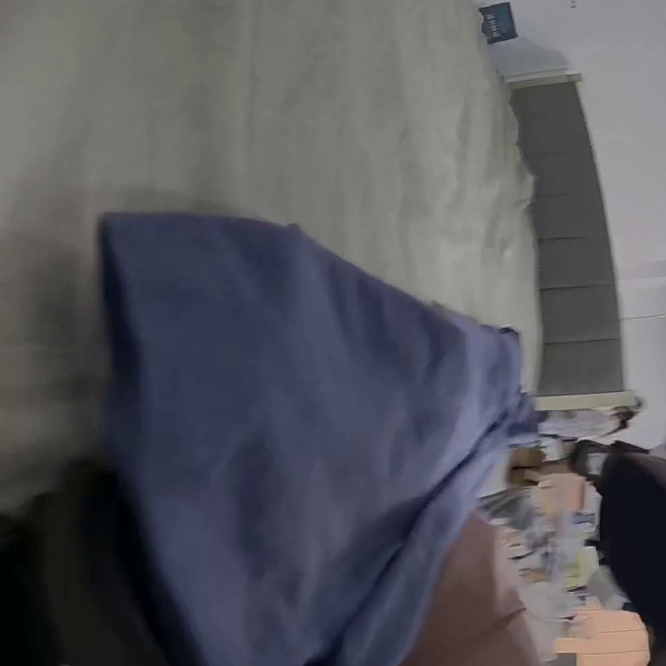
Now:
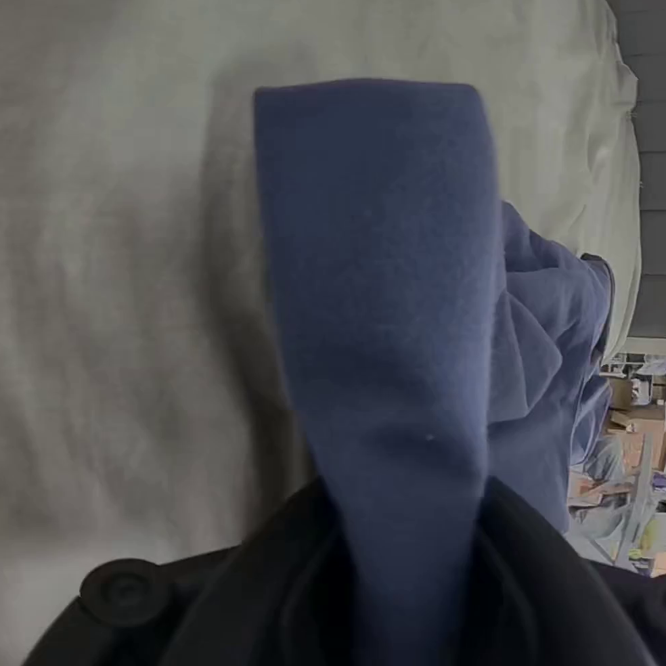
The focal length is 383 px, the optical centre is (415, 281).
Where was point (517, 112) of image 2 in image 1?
[463, 252]
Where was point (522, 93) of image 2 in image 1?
[465, 236]
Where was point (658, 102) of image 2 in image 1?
[553, 195]
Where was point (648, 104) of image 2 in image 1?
[543, 198]
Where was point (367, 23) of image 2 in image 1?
[414, 234]
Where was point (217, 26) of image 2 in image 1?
[378, 260]
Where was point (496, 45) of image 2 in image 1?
[454, 209]
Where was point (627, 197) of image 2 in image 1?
[527, 281]
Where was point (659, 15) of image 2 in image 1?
[557, 116]
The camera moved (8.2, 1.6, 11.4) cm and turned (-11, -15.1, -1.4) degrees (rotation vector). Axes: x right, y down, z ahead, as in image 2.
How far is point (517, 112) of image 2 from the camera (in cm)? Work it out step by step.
Match in image 1: (463, 252)
Lens distortion: too large to triangulate
Estimated depth ≈ 24.2 cm
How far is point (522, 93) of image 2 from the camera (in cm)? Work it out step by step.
Match in image 1: (465, 236)
Lens distortion: too large to triangulate
Estimated depth ≈ 25.1 cm
